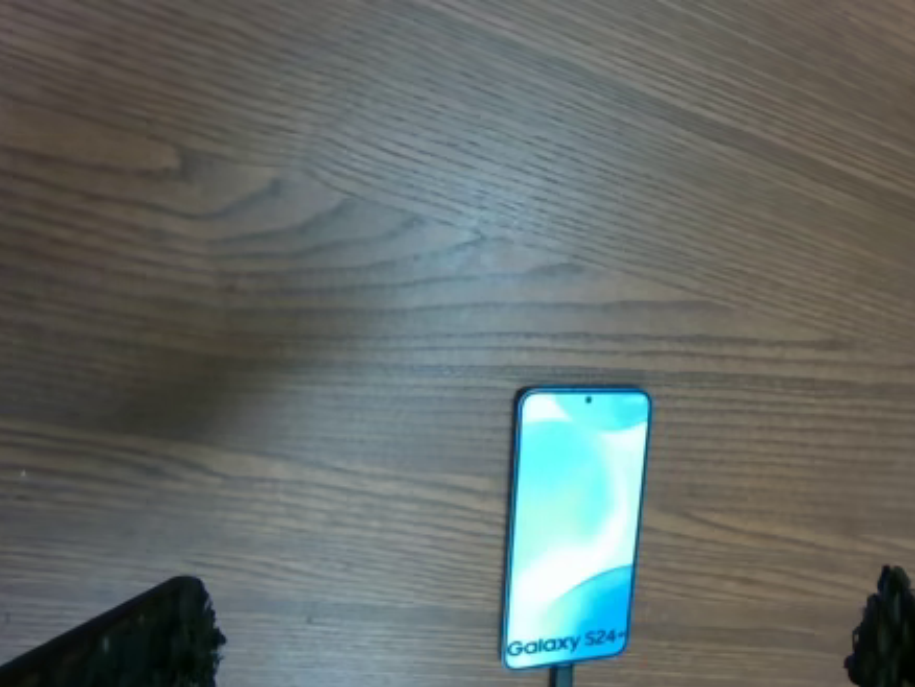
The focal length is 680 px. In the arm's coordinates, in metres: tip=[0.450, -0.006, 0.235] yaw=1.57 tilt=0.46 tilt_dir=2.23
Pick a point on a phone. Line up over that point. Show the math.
Phone: pixel (581, 427)
Where the gripper would land: (358, 359)
Gap right in the picture ~ 0.111 m
Gap up in the picture ~ -0.039 m
Picture right, in the arm's axes = (cos(yaw), sin(yaw)) = (cos(1.57), sin(1.57)) = (0.001, 1.000)
Picture up, in the arm's axes = (-sin(yaw), cos(yaw)) = (-1.000, 0.001)
Move = gap right * picture right + gap up * picture up = 0.111 * (0.001, 1.000) + (-0.039) * (-1.000, 0.001) = (0.039, 0.111) m
New position = tip + move = (0.450, -0.006) + (0.039, 0.111) = (0.489, 0.105) m
Length of the move = sqrt(0.039**2 + 0.111**2) = 0.118 m
Lined up before moving (within 0.02 m)? 0.118 >= 0.02, so no
